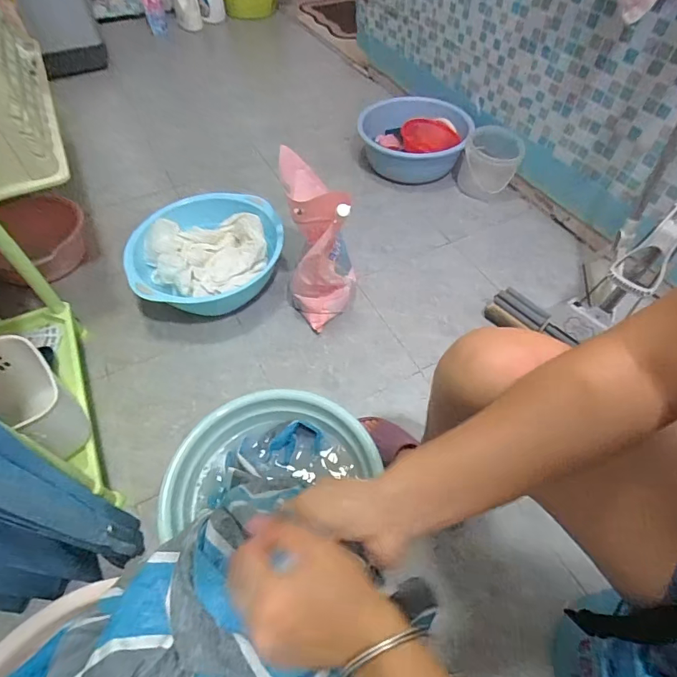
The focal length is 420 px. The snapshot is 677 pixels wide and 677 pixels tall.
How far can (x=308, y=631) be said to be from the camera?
0.843 ft

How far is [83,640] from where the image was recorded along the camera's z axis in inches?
20.56

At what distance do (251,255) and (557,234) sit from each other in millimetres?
851

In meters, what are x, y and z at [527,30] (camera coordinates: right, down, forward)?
(0.482, -0.787, 1.081)

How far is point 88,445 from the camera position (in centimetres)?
72.6

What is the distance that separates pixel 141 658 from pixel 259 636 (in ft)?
1.025

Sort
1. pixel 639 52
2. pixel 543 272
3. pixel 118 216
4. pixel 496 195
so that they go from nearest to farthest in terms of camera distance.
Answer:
pixel 639 52 → pixel 543 272 → pixel 496 195 → pixel 118 216

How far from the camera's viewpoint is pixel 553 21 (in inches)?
39.48

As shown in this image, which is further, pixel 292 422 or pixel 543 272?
pixel 543 272

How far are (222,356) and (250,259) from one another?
9.55 inches

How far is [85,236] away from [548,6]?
1275 millimetres

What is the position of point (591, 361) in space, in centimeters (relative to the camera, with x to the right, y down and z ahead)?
(18.0, 1.6, 30.0)

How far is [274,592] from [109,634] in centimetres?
35.3

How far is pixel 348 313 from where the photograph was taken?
1.031 metres

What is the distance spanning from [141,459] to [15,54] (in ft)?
2.677

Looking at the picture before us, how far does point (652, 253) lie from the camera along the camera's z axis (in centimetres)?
72.8

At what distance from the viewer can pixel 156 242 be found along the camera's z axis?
3.263 ft

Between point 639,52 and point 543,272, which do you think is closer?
point 639,52

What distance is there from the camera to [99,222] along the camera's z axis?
1.417m

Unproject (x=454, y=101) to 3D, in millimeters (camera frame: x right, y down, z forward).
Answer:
(374, -763, 1359)

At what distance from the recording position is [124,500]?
2.464 ft

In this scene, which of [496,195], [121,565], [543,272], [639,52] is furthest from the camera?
[496,195]

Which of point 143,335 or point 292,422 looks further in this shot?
point 143,335
